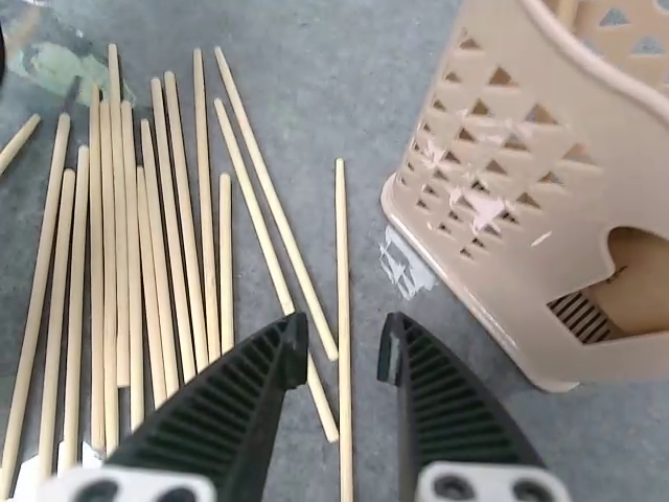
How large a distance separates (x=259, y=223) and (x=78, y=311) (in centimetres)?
9.8

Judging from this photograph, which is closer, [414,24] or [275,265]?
[275,265]

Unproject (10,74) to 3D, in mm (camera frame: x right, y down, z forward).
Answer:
(-194, -103, 273)

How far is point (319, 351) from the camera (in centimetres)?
23.9

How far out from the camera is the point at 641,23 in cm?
16.3

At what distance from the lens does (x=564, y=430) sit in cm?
23.8

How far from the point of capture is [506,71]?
0.445 feet

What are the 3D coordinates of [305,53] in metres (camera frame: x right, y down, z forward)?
(-0.024, -0.124, 0.296)

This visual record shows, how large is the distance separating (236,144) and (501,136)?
0.163m

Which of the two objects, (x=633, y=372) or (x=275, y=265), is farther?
(x=275, y=265)

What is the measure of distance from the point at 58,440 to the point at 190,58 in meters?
0.220

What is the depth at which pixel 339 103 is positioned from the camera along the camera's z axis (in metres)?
0.287

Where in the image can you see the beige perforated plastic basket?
(523,157)

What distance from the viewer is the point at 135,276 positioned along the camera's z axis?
0.238m

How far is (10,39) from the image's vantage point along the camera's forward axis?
0.920 feet

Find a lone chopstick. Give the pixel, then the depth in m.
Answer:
(342, 252), 0.255 m

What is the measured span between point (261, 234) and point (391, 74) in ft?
0.437

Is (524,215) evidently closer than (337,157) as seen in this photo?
Yes

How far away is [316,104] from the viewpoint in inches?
11.23
